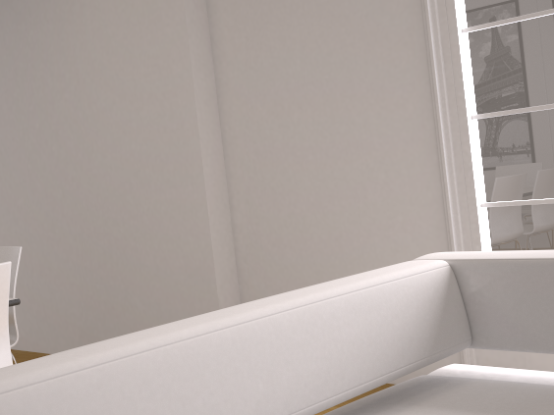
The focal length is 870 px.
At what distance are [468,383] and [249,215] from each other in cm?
272

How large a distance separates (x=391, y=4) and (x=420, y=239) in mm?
1161

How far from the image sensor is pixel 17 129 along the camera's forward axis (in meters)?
6.26

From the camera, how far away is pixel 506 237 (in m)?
4.13

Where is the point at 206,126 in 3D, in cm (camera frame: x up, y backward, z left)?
(48, -507, 41)

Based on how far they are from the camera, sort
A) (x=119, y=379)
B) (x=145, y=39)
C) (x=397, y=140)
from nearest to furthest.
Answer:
1. (x=119, y=379)
2. (x=397, y=140)
3. (x=145, y=39)

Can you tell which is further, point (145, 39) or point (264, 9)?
point (145, 39)

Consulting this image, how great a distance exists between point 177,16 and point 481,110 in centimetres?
189

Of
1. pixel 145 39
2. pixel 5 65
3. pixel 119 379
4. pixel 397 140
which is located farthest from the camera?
pixel 5 65

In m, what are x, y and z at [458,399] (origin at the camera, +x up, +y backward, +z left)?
(-0.49, -2.31, -0.46)

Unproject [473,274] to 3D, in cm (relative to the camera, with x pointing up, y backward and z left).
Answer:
(-19, -253, -55)

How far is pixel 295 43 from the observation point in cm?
473

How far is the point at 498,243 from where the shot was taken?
416 centimetres

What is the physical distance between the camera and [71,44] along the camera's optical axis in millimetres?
5727

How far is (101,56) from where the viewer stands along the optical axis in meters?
5.53

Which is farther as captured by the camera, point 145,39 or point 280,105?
point 145,39

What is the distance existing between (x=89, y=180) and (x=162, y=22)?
1252 mm

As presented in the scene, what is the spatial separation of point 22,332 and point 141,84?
2.37m

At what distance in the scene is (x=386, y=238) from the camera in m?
4.49

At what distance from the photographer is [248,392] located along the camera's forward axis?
1.85 m

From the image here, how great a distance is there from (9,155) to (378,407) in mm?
4744

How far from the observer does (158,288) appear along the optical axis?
5.41 meters
